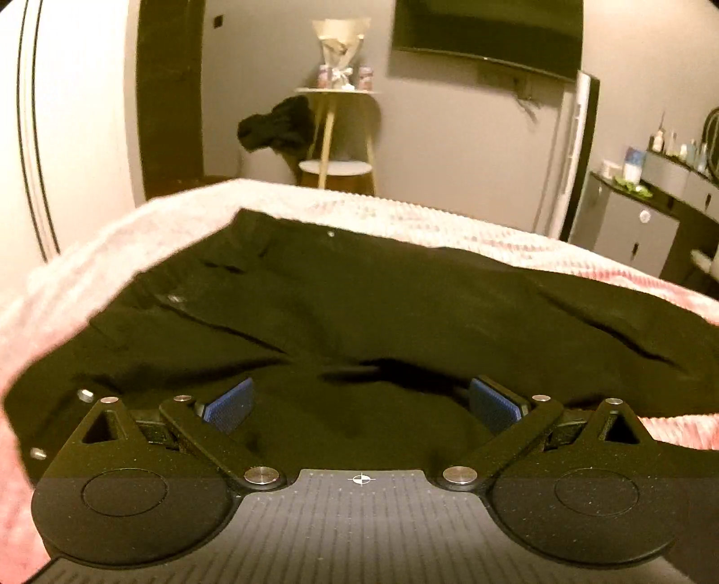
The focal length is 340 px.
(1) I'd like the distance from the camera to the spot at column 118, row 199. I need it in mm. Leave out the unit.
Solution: 1067
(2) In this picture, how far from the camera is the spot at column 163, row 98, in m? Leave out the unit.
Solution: 1.708
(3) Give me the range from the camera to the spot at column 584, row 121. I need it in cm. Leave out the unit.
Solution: 105.0
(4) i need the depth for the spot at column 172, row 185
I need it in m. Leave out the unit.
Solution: 2.043
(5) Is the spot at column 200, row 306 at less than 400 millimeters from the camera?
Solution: Yes
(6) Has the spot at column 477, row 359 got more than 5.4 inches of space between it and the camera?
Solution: Yes
